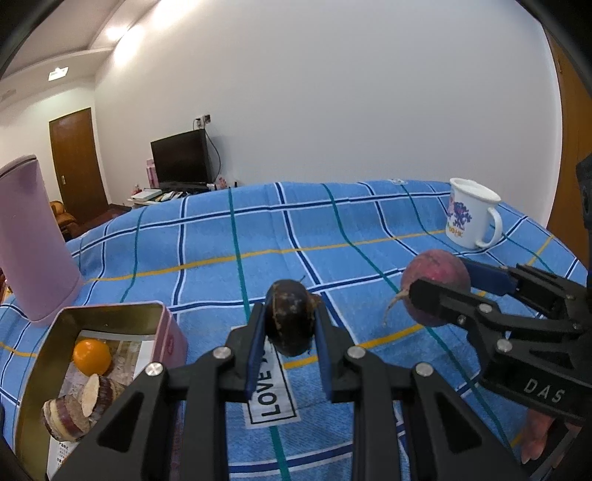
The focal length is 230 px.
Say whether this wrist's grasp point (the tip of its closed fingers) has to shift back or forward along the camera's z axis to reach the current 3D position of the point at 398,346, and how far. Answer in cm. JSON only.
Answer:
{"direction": "forward", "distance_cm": 3.5}

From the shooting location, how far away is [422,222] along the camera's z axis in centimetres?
35.1

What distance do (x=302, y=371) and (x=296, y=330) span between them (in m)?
0.07

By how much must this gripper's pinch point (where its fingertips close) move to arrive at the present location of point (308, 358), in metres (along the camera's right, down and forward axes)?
(0.015, 0.049, 0.035)

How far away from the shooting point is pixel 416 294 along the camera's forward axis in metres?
0.11

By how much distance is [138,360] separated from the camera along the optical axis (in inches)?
6.09

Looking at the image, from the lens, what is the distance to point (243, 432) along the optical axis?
114 millimetres

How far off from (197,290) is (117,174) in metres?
3.65

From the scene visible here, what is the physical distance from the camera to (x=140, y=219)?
0.998ft

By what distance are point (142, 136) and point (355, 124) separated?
7.520 feet

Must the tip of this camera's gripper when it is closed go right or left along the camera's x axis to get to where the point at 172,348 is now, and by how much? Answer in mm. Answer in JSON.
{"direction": "left", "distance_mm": 89}

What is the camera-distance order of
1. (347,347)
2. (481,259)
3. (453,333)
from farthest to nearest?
(481,259) → (453,333) → (347,347)

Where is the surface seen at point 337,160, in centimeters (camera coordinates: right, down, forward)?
(28.4, -55.1, 124.4)

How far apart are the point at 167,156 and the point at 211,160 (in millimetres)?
463

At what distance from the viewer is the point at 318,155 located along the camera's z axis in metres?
1.28

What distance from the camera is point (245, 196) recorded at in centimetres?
33.9

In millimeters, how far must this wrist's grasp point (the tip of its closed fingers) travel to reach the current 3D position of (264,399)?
72

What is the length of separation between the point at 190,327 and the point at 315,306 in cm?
14.0

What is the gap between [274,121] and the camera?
1281 mm

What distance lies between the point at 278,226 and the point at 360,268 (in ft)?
0.43

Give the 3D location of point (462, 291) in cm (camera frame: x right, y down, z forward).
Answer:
(8.6, 1.9, 8.8)

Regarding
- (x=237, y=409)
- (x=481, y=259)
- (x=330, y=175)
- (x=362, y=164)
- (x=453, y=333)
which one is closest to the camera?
(x=237, y=409)

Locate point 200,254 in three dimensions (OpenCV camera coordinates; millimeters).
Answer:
(-119, 2, 284)

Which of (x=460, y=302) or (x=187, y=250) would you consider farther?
(x=187, y=250)

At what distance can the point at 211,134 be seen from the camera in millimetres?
1532

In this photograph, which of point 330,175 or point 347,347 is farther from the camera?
point 330,175

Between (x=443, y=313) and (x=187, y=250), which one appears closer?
(x=443, y=313)
